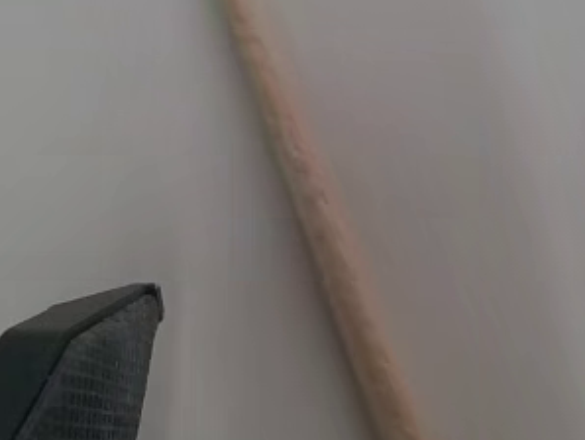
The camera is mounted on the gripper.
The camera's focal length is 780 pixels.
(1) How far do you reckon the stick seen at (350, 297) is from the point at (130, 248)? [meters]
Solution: approx. 0.035 m
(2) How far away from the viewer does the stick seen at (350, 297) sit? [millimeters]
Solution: approx. 121 mm
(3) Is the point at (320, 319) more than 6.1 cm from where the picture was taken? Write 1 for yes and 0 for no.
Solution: 1
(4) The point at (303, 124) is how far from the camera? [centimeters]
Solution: approx. 13.4 cm
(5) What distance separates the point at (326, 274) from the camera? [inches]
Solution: approx. 4.9 in
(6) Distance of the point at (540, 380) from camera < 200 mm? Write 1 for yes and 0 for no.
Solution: 1
